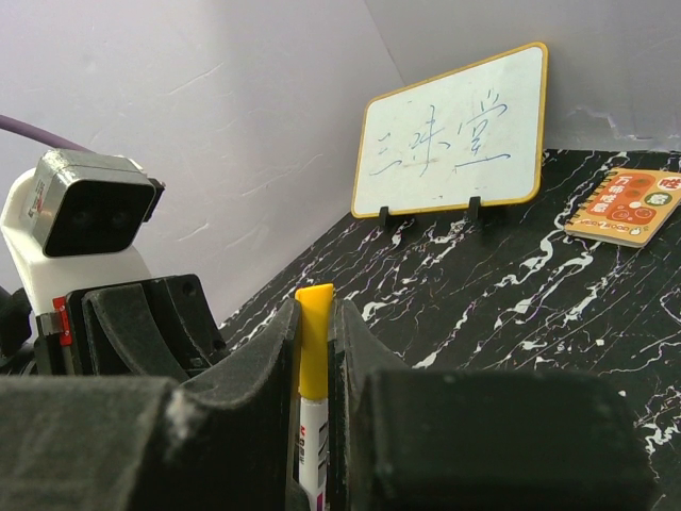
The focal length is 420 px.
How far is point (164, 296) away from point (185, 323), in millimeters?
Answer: 16 mm
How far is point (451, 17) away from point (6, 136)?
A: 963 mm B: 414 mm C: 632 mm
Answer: C
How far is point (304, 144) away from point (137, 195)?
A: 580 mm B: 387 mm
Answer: A
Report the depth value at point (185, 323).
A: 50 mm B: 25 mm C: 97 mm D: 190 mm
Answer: D
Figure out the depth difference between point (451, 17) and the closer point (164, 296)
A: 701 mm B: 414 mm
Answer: B
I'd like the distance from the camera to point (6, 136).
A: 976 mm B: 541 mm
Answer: B
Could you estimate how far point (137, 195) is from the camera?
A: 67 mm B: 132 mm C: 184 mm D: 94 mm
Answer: C
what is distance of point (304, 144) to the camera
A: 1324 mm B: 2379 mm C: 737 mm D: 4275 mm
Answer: C
